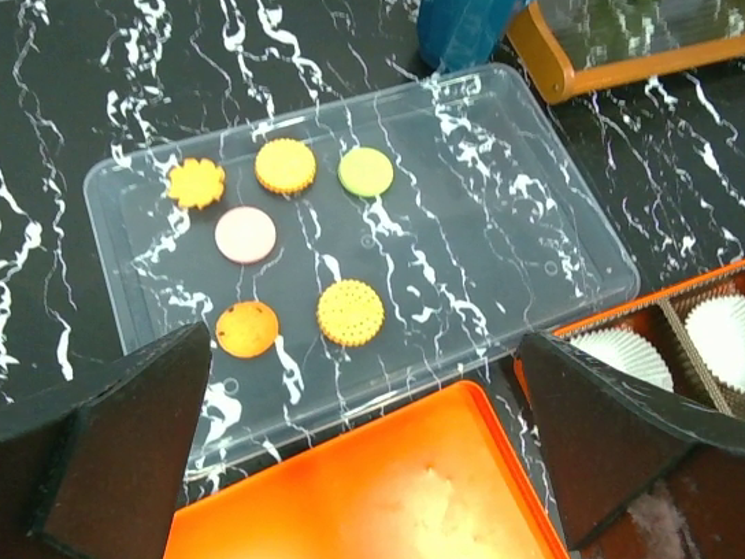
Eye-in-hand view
### Horizontally in the photo, is the path from the pink cookie to the orange lid to the right or to the left?
A: left B: right
B

### Within the camera frame, is the pink cookie situated up or down from the orange lid?
A: up B: down
A

### To reach the white paper liner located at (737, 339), which vertical direction in the picture must the pink cookie travel?
A: up B: down
B

### Which is it in the photo: is the blue mug up or down from the white paper liner?
A: down B: up
B

